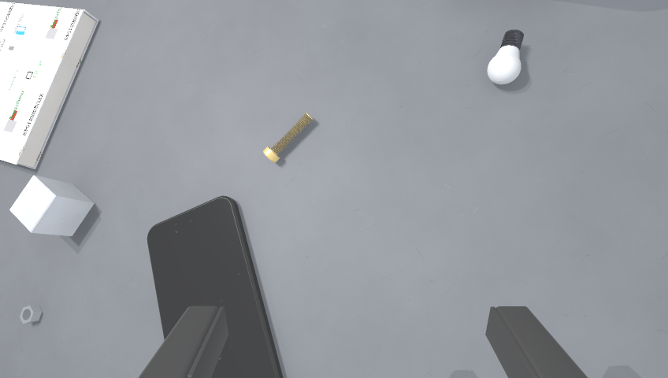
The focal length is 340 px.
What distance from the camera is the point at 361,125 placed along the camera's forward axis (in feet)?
0.81

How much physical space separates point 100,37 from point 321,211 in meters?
0.29

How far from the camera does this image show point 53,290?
0.28 meters

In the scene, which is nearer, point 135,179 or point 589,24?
point 589,24

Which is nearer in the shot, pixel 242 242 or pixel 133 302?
pixel 242 242

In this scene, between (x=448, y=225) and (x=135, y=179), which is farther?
(x=135, y=179)

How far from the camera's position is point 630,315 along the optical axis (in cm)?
18.4

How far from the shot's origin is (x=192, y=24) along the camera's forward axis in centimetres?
31.0

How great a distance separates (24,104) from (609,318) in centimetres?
48.4

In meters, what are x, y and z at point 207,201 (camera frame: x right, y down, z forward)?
(-0.098, 0.010, 0.266)

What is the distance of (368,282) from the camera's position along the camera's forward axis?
0.22 m

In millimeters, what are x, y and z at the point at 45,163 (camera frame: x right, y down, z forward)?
(-270, -24, 320)

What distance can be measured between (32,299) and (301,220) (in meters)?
0.25

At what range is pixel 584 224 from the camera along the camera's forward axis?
19.8cm

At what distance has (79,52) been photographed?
0.34 m

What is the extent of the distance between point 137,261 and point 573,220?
30.6cm

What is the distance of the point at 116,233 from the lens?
0.28 m
